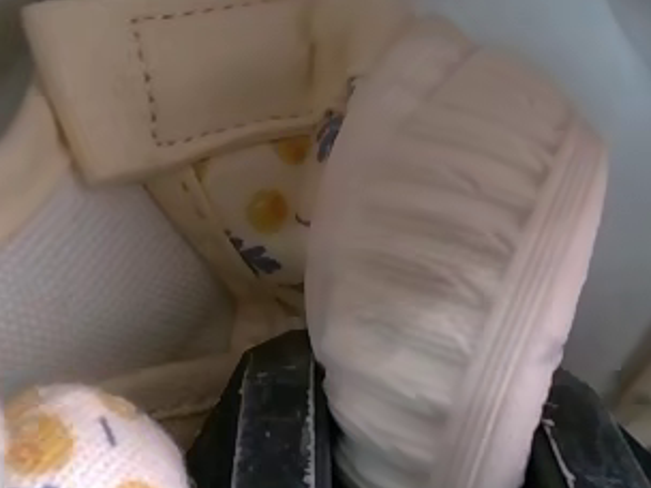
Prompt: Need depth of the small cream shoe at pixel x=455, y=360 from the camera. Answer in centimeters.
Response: 6.6 cm

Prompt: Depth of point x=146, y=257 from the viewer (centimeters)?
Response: 10.2 cm

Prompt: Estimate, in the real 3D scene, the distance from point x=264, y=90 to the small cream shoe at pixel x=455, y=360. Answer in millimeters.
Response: 48 mm

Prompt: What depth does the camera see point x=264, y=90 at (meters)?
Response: 0.102 m

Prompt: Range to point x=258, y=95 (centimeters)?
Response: 10.2 cm

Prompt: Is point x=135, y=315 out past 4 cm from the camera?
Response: Yes

